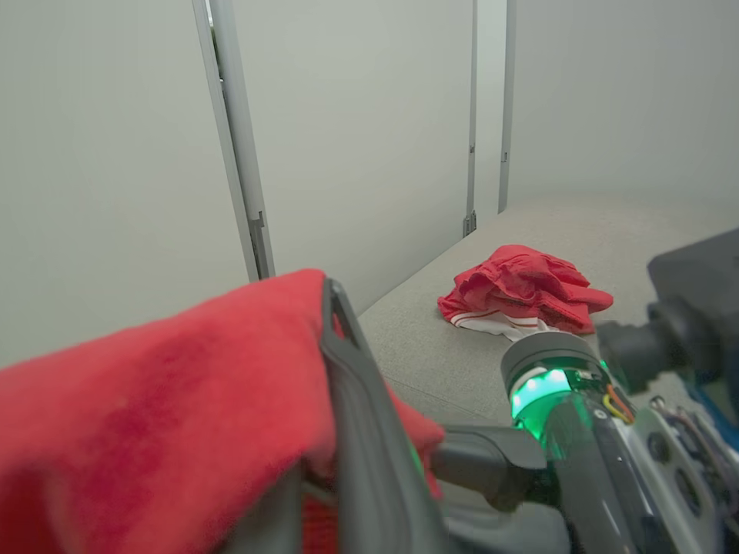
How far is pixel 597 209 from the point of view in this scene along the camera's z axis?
3.458ft

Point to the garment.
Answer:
(141, 401)

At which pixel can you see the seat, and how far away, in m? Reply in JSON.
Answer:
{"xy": [426, 347], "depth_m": 0.543}

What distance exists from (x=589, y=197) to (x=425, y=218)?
1.601 feet

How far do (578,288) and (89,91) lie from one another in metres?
0.716

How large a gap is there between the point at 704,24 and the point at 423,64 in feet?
2.275

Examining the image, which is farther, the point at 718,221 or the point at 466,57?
the point at 466,57

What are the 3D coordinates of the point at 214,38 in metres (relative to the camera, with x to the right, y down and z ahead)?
(-0.265, -0.412, 0.603)

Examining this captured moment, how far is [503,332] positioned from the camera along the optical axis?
53.3cm

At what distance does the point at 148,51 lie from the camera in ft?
1.698

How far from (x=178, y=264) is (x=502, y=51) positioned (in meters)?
1.283

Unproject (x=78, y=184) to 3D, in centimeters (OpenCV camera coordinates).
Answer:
(-41.1, -13.2, 48.0)

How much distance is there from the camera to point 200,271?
67.3 cm

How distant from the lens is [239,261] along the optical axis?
74.1 cm

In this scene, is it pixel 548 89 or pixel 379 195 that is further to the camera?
pixel 548 89

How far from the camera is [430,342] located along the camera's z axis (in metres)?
0.550

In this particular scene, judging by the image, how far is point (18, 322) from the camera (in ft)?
1.483

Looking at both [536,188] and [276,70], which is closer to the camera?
[276,70]

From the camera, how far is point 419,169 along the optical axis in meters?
1.249
